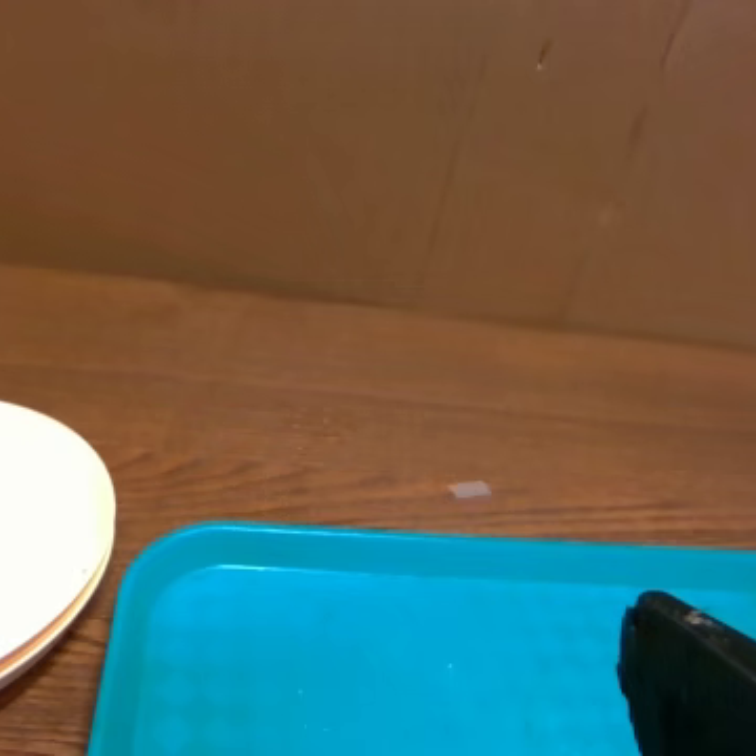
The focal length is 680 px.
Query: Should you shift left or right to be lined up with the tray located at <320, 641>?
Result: Pretty sure it's right.
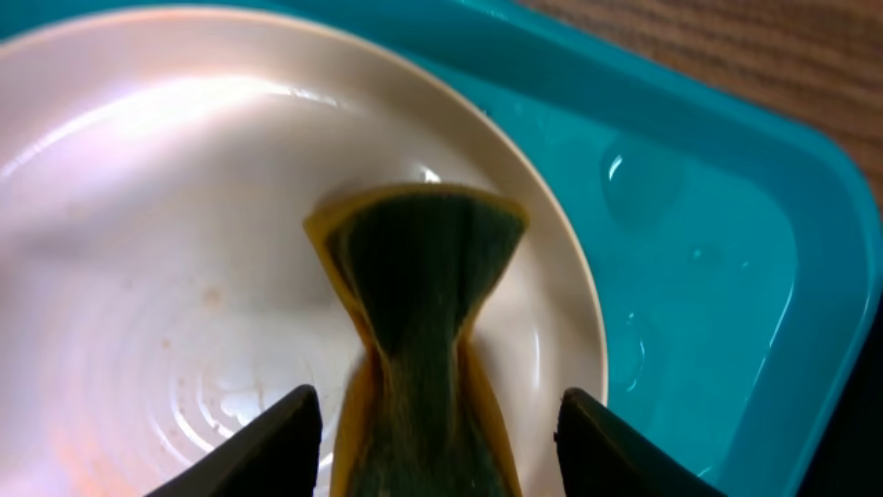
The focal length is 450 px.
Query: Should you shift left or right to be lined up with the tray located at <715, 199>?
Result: Pretty sure it's right.
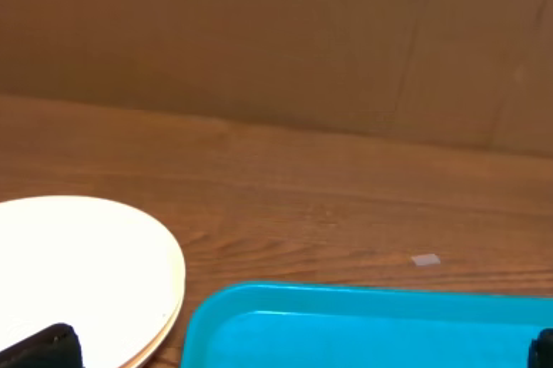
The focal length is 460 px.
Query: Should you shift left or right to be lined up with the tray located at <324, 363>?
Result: Pretty sure it's right.
